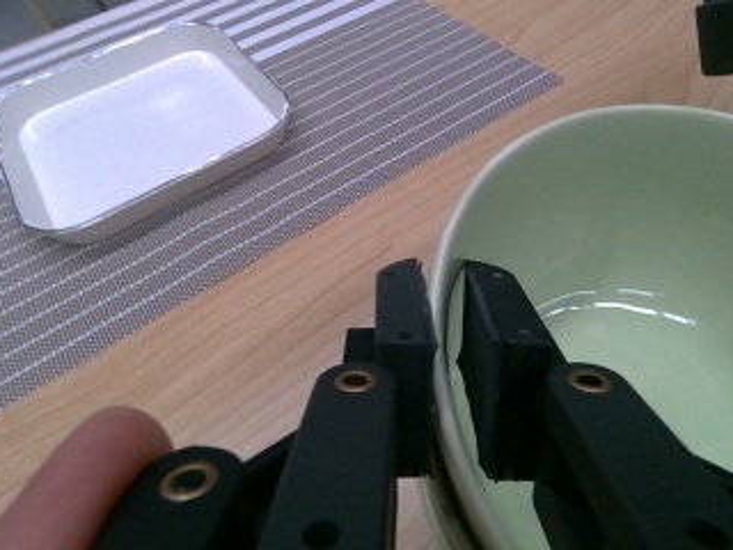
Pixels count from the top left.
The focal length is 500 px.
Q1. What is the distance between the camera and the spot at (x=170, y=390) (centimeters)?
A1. 21.0cm

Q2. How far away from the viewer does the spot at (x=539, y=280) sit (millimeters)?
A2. 173mm

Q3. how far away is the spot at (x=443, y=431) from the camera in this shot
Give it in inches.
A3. 3.1in

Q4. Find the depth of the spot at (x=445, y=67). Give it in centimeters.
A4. 32.5cm

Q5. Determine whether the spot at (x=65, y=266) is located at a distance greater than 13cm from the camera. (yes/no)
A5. yes

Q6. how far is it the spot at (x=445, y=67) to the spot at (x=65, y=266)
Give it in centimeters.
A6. 25.2cm

